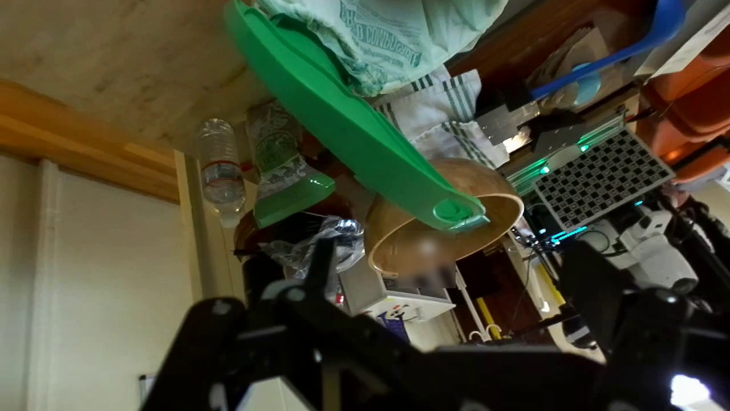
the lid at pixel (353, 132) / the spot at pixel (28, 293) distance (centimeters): 195.7
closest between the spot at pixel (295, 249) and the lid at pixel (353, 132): lid at pixel (353, 132)
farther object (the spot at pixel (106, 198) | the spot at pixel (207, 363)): spot at pixel (106, 198)
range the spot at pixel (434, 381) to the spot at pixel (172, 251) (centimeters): 244.6
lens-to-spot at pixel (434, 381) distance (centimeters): 7.5
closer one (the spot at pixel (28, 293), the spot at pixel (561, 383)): spot at pixel (561, 383)
